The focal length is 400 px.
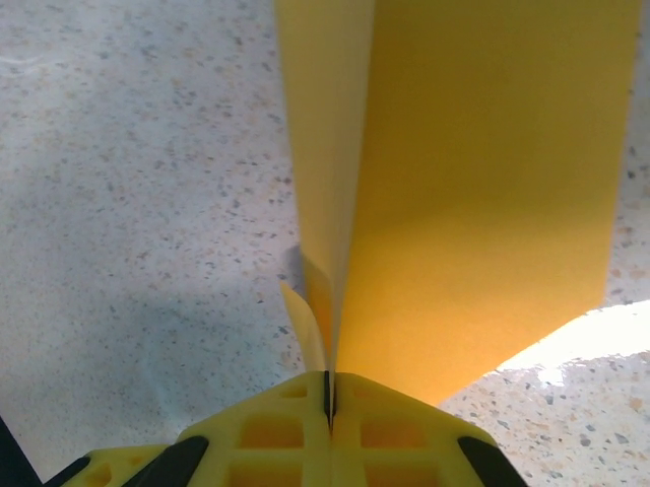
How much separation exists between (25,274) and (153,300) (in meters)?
0.15

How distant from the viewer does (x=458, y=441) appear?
6.0 centimetres

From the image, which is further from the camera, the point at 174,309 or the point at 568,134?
the point at 174,309

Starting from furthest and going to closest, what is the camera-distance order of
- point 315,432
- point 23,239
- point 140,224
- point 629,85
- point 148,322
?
point 23,239
point 148,322
point 140,224
point 629,85
point 315,432

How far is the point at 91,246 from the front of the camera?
0.23 metres

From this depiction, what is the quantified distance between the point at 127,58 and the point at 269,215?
9.1 centimetres

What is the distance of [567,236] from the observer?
10.4 centimetres

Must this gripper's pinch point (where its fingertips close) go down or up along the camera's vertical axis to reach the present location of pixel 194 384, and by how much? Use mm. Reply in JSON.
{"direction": "down", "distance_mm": 44}

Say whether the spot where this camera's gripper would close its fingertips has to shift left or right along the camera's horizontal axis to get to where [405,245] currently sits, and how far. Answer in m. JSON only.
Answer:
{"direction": "right", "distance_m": 0.023}

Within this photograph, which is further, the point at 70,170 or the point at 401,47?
the point at 70,170

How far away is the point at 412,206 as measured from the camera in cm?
11.8

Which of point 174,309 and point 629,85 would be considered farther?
point 174,309

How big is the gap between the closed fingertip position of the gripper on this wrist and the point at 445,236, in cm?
5.6

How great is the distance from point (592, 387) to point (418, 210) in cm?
7.3

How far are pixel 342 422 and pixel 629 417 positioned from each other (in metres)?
0.10

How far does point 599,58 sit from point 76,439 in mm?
470

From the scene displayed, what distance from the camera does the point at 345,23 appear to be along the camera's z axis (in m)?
0.11

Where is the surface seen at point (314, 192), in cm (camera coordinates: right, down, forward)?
(-0.4, -2.0, 14.0)

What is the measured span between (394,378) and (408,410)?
0.08 meters

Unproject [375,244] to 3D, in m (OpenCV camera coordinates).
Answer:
(0.016, -0.001, 0.127)

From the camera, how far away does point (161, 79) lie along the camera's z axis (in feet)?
0.53

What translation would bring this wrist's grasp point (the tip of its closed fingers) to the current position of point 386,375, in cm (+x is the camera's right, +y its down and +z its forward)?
(2.0, 1.2, 5.2)

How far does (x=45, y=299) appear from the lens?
0.971ft

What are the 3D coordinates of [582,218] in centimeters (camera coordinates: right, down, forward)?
(6.6, -0.7, 10.2)

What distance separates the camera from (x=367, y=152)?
0.392 ft

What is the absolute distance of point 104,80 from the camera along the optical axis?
178mm

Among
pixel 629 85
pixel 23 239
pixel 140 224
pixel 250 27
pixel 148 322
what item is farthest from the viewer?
pixel 23 239
